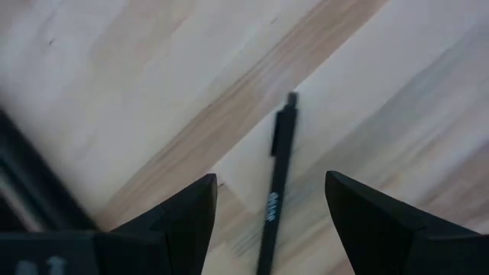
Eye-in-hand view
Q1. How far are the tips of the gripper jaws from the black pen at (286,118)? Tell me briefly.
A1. The separation between the fingertips and the black pen at (286,118) measures 6.4 cm.

